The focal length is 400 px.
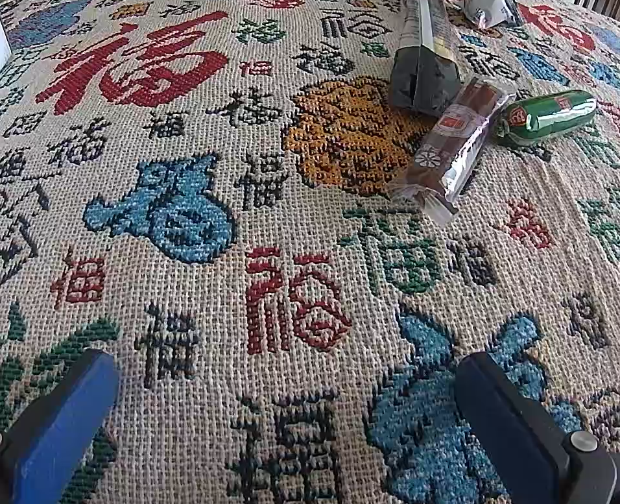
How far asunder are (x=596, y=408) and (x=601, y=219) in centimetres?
9.7

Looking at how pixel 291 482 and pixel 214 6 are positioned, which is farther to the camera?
pixel 214 6

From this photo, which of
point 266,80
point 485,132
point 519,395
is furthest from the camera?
point 266,80

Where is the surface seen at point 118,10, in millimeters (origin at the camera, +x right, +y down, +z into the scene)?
(-158, -202, 262)

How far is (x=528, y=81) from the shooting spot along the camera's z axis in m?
0.224

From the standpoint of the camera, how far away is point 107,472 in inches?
3.53

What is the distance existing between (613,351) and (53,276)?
0.699 feet

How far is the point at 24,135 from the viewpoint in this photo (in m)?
0.165

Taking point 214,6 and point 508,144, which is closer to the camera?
point 508,144

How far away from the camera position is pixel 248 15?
24.6 centimetres

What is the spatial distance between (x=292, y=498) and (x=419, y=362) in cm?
5.5

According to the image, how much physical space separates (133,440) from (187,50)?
0.704 feet

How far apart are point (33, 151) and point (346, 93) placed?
16.3 cm

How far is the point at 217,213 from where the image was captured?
14.4cm

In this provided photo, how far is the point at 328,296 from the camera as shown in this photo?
12.8 centimetres

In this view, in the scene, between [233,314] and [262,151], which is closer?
[233,314]

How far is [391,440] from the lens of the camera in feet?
0.337

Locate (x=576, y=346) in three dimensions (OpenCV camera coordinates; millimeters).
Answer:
(99, 35, 121)

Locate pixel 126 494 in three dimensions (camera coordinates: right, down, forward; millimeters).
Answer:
(-49, 68, 87)

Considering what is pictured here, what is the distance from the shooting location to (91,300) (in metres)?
0.119

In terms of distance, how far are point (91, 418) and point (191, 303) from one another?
4.9 centimetres

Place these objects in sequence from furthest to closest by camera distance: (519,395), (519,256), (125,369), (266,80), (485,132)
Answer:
1. (266,80)
2. (485,132)
3. (519,256)
4. (125,369)
5. (519,395)

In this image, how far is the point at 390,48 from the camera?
229 millimetres
